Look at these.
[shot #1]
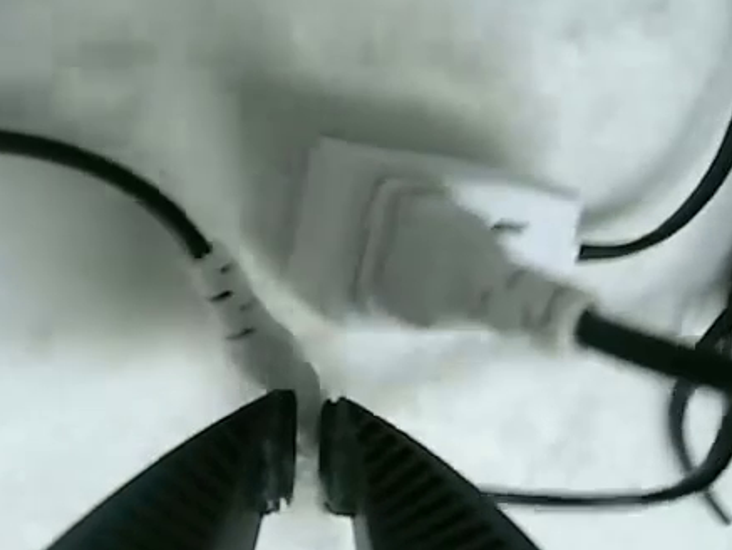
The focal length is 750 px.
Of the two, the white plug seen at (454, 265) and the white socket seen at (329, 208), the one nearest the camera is the white plug.
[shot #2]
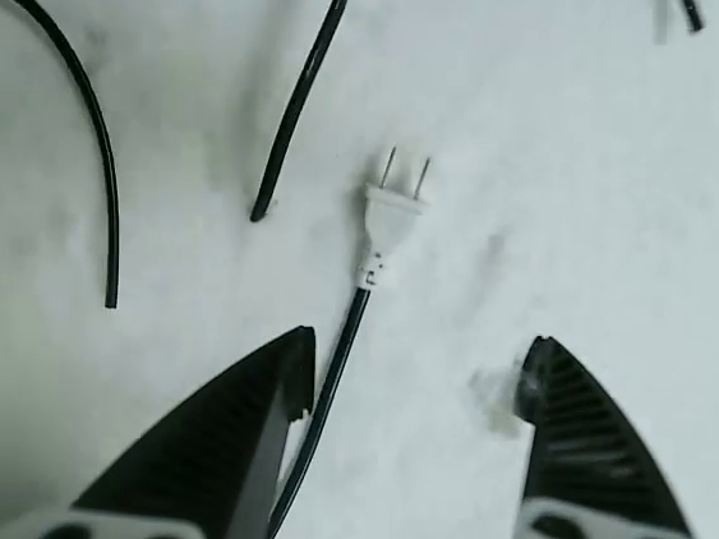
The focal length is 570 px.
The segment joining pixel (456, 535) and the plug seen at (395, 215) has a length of five inches.
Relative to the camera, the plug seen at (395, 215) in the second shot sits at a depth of nine inches.
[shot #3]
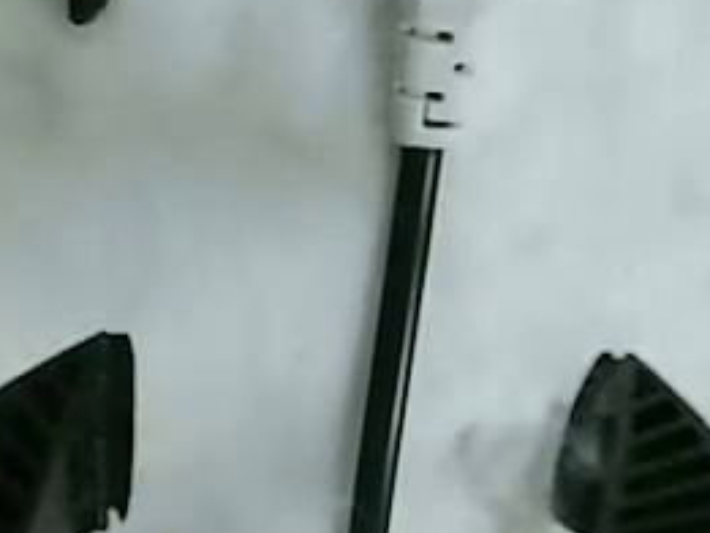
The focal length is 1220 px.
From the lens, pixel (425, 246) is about six inches away.
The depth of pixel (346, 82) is six inches.
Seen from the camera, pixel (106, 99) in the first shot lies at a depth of four inches.
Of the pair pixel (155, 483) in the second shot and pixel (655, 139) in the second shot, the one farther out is pixel (655, 139) in the second shot.
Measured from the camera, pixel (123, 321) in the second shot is nine inches away.
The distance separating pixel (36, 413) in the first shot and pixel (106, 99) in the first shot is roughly two inches.
